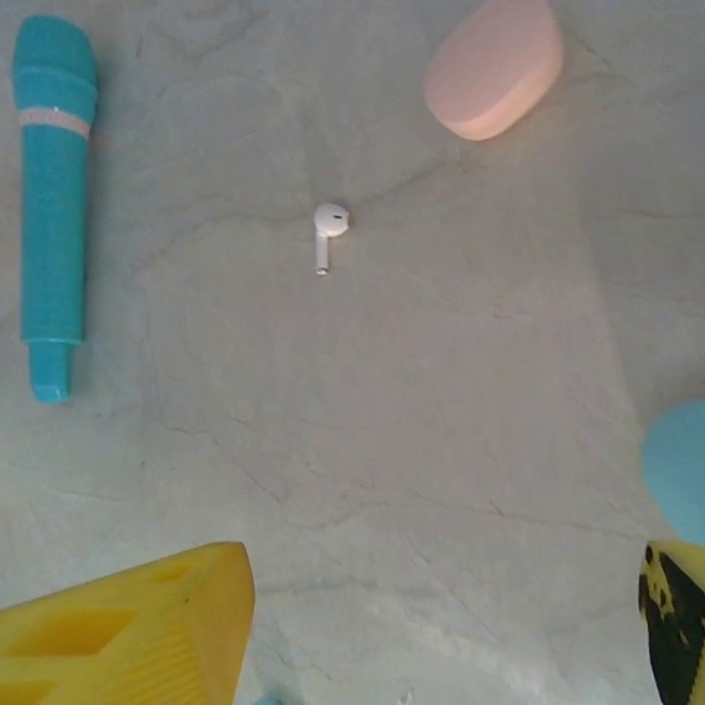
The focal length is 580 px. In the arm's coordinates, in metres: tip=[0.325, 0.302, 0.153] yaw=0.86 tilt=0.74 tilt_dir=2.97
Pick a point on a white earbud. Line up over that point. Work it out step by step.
White earbud: pixel (332, 219)
Where the gripper would land: (598, 498)
Gap right in the image ≈ -0.115 m
Gap up in the image ≈ 0.126 m
Image right, in the arm's axes = (cos(yaw), sin(yaw)) = (cos(0.86), sin(0.86)) = (0.652, 0.758)
Image up, in the arm's axes = (-sin(yaw), cos(yaw)) = (-0.758, 0.652)
Move = gap right × image right + gap up × image up = -0.115 × (0.652, 0.758) + 0.126 × (-0.758, 0.652) = (-0.170, -0.005) m
Goal = tip + move = (0.325, 0.302) + (-0.170, -0.005) = (0.155, 0.297) m
Distance to move = √((-0.170)² + (-0.005)²) = 0.170 m
Lined up before moving (within 0.02 m)? 0.170 ≥ 0.02, so no
